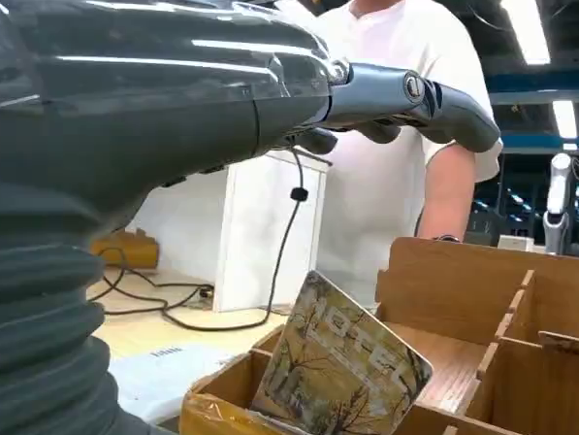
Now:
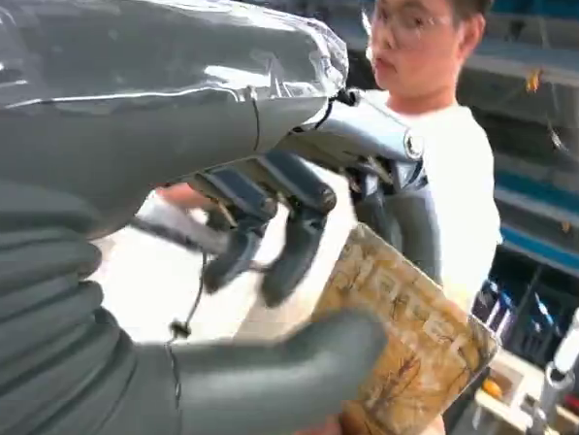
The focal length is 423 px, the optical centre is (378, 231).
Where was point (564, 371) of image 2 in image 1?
[558, 211]
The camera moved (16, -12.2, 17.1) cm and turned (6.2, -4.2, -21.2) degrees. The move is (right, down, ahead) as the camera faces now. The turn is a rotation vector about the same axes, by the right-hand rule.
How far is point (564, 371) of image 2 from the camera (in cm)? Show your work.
In image 1: (558, 211)
Lens distortion: small
With the camera's turn undone = (558, 211) rotated by (-6.2, 4.2, 21.2) degrees = (583, 331)
Parallax in y = 331 - 371 = -40 px
Pixels from centre = 331 - 231 = 100 px
Depth = (focal length · move down - pixels from centre · move ahead) / parallax = (423 · (-12.2) - 100 · 17.1) / (-40) = (-5160.6 - 1710) / (-40) = -6870.6 / (-40) = 171.8 cm
